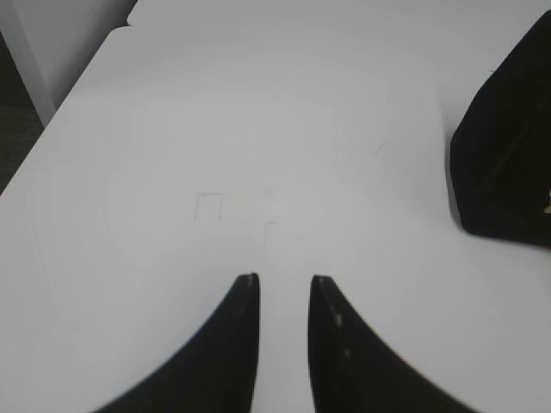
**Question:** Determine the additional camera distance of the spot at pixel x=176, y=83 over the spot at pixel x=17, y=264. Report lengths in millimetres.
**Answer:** 167mm

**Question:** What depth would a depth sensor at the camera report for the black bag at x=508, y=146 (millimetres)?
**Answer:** 314mm

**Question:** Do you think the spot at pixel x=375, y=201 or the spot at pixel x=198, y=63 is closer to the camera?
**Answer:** the spot at pixel x=375, y=201

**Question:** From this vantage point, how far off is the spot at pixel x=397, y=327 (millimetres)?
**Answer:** 292mm

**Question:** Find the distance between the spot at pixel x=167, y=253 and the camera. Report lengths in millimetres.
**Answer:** 326mm

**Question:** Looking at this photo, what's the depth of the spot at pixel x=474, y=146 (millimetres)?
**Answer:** 362mm

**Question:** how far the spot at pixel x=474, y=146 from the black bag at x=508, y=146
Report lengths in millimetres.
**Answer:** 48mm

